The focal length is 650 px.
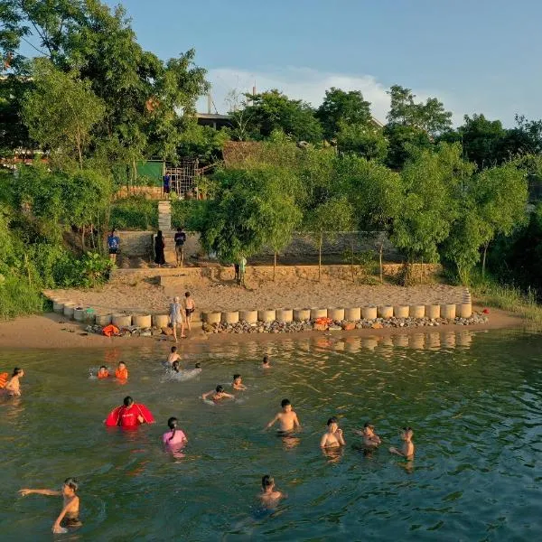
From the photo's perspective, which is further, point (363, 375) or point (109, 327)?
point (109, 327)

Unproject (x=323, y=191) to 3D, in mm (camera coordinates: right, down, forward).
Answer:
(2420, -3620, 29781)

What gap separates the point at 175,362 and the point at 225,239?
29.4 ft

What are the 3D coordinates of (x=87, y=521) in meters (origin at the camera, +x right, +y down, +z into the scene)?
(-2.95, 4.03, 10.45)

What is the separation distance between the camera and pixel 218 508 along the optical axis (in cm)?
1094

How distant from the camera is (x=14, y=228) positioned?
89.7 ft

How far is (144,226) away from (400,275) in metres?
13.0

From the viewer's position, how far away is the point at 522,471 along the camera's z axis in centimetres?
1252

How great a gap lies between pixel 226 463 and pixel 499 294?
20.8 m

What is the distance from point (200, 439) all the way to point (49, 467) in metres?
3.15

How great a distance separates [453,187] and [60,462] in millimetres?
23478

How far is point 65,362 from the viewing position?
1973 centimetres

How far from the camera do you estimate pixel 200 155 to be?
42.3 metres

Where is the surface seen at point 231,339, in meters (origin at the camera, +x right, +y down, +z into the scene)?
(-1.39, 2.41, 22.98)

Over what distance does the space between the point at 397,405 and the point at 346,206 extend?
13.5 meters

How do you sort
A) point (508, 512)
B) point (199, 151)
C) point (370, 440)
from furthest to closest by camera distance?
point (199, 151) > point (370, 440) > point (508, 512)

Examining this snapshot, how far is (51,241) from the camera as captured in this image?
2744cm

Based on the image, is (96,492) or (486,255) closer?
(96,492)

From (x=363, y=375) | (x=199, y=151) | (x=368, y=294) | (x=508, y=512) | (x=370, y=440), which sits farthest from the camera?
(x=199, y=151)

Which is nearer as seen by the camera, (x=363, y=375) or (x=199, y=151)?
(x=363, y=375)

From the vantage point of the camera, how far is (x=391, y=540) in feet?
32.9

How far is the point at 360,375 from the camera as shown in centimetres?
1894

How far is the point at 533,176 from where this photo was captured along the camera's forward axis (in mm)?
37625
